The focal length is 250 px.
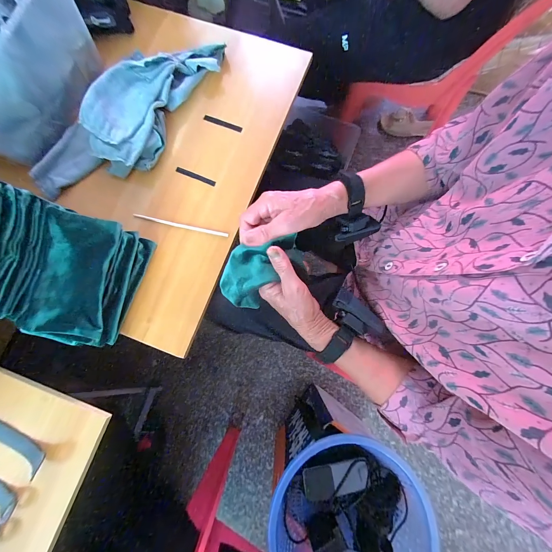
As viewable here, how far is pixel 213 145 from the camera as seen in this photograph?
0.450 meters

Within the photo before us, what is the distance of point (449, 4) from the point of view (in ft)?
1.499

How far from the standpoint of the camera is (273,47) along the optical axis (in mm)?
487

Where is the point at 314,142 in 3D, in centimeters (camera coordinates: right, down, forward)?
(12.2, -42.5, 80.1)

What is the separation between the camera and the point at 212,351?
862 mm

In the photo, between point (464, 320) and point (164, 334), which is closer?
point (464, 320)

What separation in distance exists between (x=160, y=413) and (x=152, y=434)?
0.059 m

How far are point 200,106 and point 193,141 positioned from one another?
0.073 metres

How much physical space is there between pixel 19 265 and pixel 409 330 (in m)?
0.521

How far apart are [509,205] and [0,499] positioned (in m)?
0.664

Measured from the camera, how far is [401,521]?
0.456 meters

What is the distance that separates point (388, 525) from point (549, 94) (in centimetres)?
64.0

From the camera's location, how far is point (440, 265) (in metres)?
0.265

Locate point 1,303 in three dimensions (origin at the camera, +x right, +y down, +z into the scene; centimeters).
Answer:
(-36.4, 3.7, 33.3)

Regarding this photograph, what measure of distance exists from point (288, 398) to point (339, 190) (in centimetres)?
71.7

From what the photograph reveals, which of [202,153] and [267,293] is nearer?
[267,293]

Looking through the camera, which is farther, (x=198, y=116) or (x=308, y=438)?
(x=308, y=438)

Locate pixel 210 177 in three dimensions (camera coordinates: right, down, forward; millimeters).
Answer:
(-115, -172, 440)

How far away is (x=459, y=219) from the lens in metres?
0.277

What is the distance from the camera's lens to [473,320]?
22.6cm

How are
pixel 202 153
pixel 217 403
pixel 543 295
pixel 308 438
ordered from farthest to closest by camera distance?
1. pixel 217 403
2. pixel 308 438
3. pixel 202 153
4. pixel 543 295

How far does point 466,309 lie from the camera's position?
225 mm

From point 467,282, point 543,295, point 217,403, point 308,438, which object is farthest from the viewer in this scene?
point 217,403
